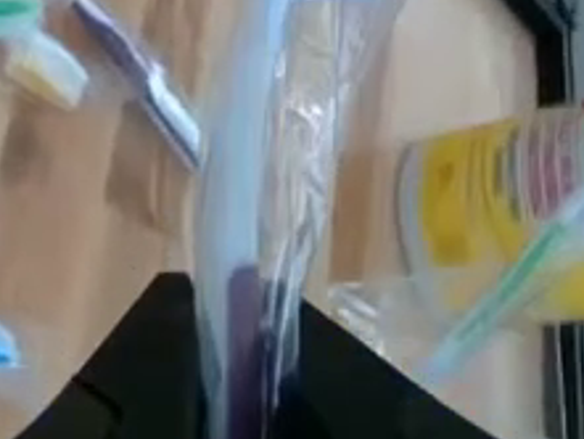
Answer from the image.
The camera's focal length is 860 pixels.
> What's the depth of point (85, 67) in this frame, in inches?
Close to 11.5 inches.
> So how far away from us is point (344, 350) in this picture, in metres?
It's 0.084 metres away.
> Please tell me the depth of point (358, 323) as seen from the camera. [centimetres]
It's 39.8 centimetres away.
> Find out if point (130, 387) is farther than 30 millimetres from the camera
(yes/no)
yes
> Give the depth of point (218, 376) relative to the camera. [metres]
About 0.085 metres.
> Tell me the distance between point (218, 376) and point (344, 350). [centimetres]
Roughly 1.2 centimetres in a straight line.
